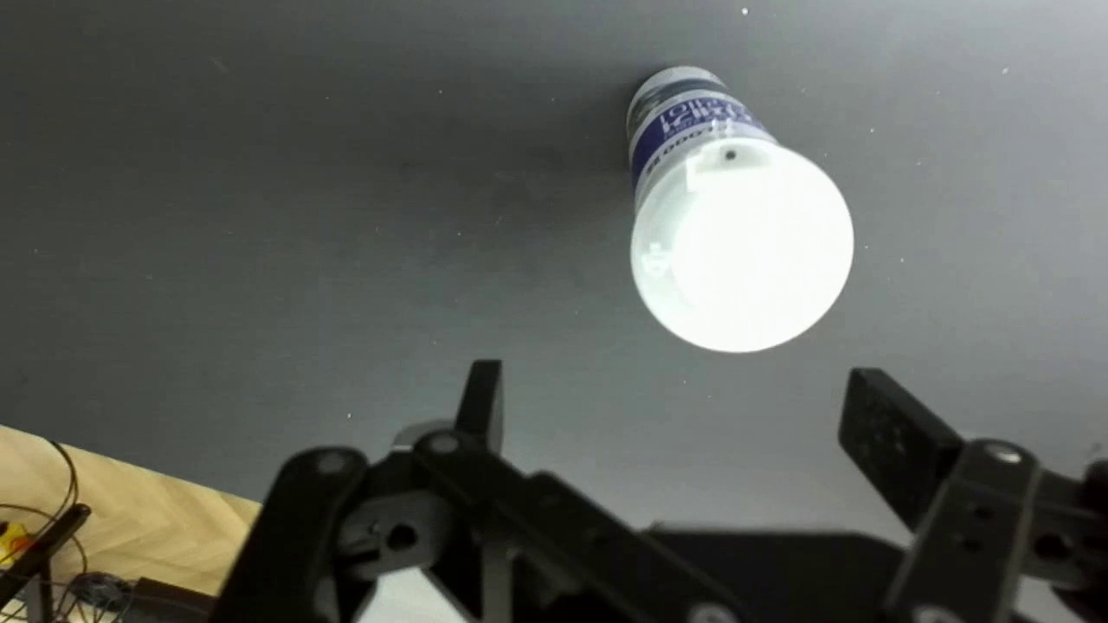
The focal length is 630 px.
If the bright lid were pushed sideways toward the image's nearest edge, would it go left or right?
Right
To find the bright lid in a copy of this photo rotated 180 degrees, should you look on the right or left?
Left
